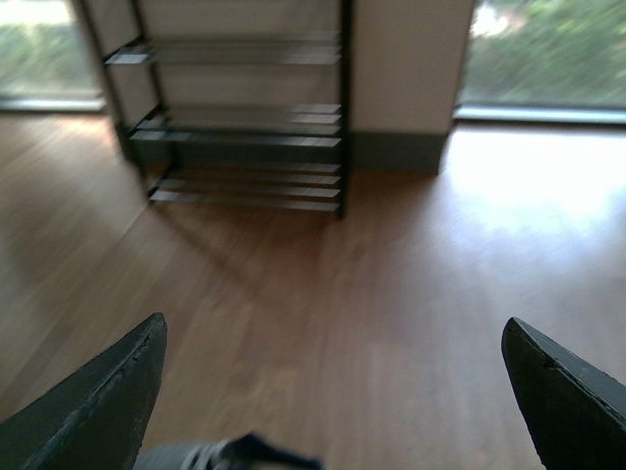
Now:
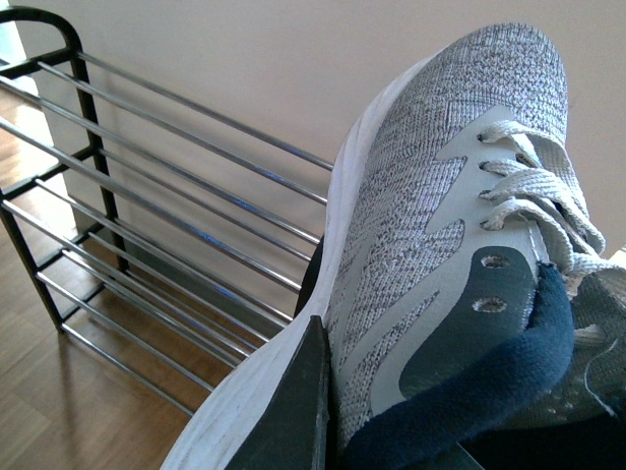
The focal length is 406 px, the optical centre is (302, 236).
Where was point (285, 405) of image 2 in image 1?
on the gripper
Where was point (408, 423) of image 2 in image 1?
on the gripper
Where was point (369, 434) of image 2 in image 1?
on the gripper
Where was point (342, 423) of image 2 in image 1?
on the gripper
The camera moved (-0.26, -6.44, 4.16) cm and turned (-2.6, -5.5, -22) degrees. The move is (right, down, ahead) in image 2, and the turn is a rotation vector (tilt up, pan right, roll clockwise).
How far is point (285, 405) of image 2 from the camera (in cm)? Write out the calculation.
In image 1: it moves with the camera, so can't triangulate
Estimated depth: about 6.8 cm
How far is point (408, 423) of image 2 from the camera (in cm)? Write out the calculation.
In image 1: it moves with the camera, so can't triangulate
Estimated depth: about 6.3 cm
